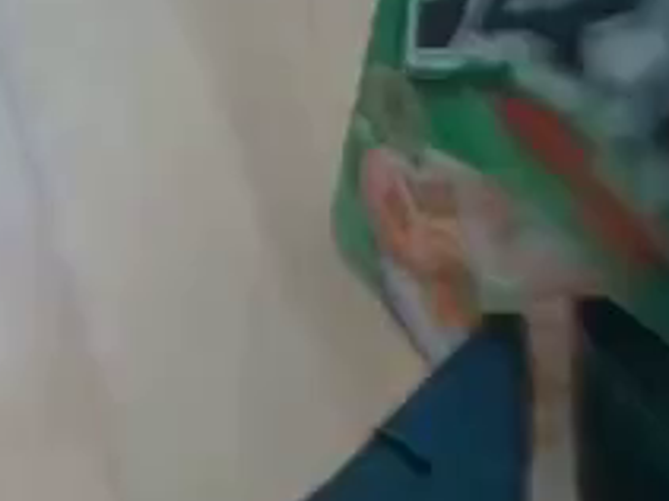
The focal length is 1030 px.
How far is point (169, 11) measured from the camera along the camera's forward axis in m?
0.19

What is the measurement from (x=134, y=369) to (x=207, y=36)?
67mm

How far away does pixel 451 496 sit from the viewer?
2.56 inches

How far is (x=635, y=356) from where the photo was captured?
0.283 feet

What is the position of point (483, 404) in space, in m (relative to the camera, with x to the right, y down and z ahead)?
(0.011, 0.011, 0.078)

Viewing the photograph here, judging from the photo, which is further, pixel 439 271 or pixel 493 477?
pixel 439 271

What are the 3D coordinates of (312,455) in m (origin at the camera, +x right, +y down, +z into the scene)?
(-0.002, 0.029, 0.150)

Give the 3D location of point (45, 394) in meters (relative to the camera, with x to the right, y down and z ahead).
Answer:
(-0.081, 0.040, 0.309)

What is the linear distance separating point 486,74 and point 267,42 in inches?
3.40

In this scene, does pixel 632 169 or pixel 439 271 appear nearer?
pixel 632 169

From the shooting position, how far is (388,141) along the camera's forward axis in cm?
13.5

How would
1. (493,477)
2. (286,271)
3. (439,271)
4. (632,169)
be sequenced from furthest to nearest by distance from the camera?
(286,271), (439,271), (632,169), (493,477)

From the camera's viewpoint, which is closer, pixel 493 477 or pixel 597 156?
pixel 493 477

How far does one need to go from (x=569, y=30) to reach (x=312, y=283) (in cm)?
7.6

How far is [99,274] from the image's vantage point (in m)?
0.16

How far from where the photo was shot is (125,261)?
0.16 metres

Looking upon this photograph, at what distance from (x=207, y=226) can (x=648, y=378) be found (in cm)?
9.9

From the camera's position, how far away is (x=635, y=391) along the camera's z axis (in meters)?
0.08

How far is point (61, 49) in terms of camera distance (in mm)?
187

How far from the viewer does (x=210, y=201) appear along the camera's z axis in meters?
0.17

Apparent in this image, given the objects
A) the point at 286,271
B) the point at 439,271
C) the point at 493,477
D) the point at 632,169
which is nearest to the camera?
the point at 493,477

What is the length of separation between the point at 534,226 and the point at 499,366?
36mm

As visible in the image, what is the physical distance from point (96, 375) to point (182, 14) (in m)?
0.07
